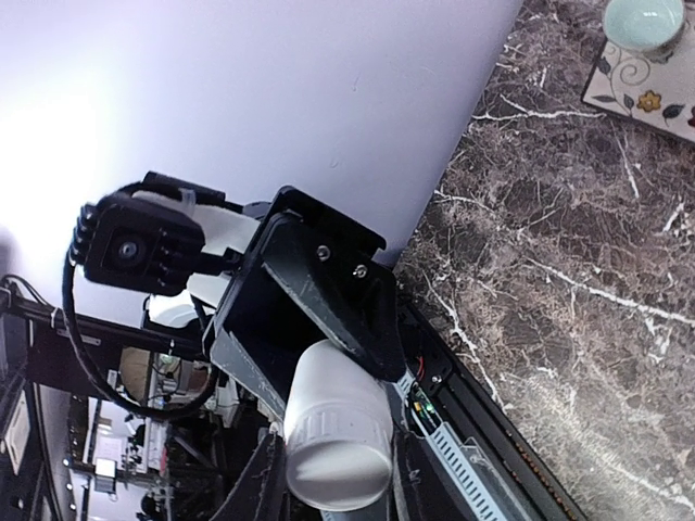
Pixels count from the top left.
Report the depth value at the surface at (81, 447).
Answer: 271.9 cm
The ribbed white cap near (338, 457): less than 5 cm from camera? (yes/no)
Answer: no
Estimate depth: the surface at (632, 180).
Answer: 34.1 cm
